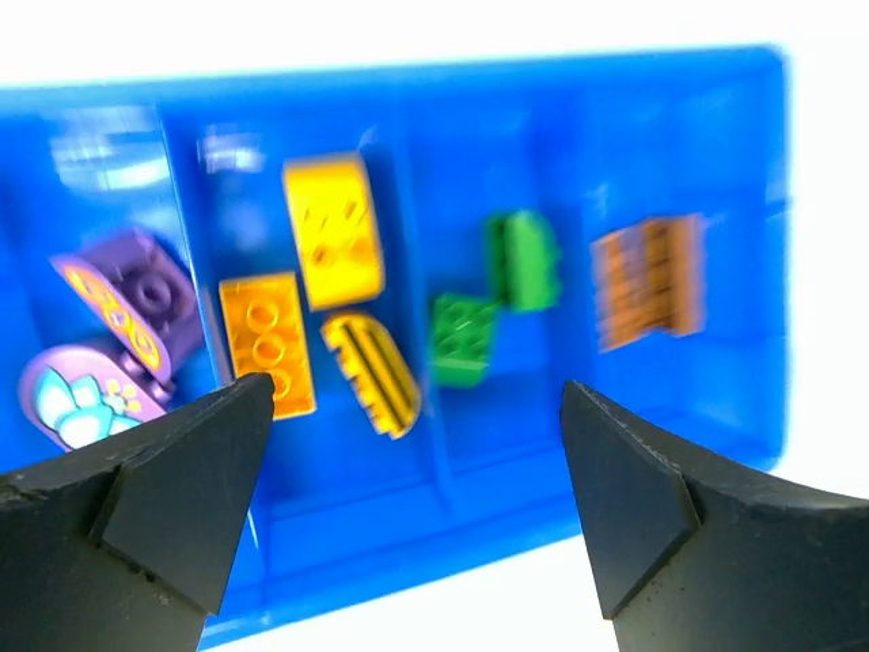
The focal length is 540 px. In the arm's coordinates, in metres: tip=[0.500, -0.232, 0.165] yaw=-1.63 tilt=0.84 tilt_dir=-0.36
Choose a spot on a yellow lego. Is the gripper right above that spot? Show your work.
Yellow lego: pixel (261, 304)
Where the gripper would land: (355, 347)
Gap right in the image ≈ -0.041 m
Gap up in the image ≈ 0.020 m
Image right, in the arm's axes = (cos(yaw), sin(yaw)) = (cos(-1.63), sin(-1.63)) = (-0.059, -0.998)
Image up, in the arm's axes = (-sin(yaw), cos(yaw)) = (0.998, -0.059)
Move = gap right × image right + gap up × image up = -0.041 × (-0.059, -0.998) + 0.020 × (0.998, -0.059) = (0.022, 0.040) m
New position = tip + move = (0.500, -0.232) + (0.022, 0.040) = (0.522, -0.192) m
Distance to move = √(0.022² + 0.040²) = 0.046 m
Lined up (within 0.02 m)? 0.046 ≥ 0.02, so no
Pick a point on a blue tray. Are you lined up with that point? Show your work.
Blue tray: pixel (575, 122)
Where the gripper would land: (355, 347)
Gap right in the image ≈ 0.097 m
Gap up in the image ≈ 0.103 m
Image right, in the arm's axes = (cos(yaw), sin(yaw)) = (cos(-1.63), sin(-1.63)) = (-0.059, -0.998)
Image up, in the arm's axes = (-sin(yaw), cos(yaw)) = (0.998, -0.059)
Move = gap right × image right + gap up × image up = 0.097 × (-0.059, -0.998) + 0.103 × (0.998, -0.059) = (0.097, -0.103) m
New position = tip + move = (0.500, -0.232) + (0.097, -0.103) = (0.597, -0.335) m
Distance to move = √(0.097² + (-0.103)²) = 0.141 m
Lined up (within 0.02 m)? 0.141 ≥ 0.02, so no
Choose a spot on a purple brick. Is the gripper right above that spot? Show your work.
Purple brick: pixel (125, 277)
Where the gripper would land: (355, 347)
Gap right in the image ≈ -0.095 m
Gap up in the image ≈ 0.031 m
Image right, in the arm's axes = (cos(yaw), sin(yaw)) = (cos(-1.63), sin(-1.63)) = (-0.059, -0.998)
Image up, in the arm's axes = (-sin(yaw), cos(yaw)) = (0.998, -0.059)
Move = gap right × image right + gap up × image up = -0.095 × (-0.059, -0.998) + 0.031 × (0.998, -0.059) = (0.037, 0.093) m
New position = tip + move = (0.500, -0.232) + (0.037, 0.093) = (0.537, -0.139) m
Distance to move = √(0.037² + 0.093²) = 0.100 m
Lined up (within 0.02 m)? 0.100 ≥ 0.02, so no
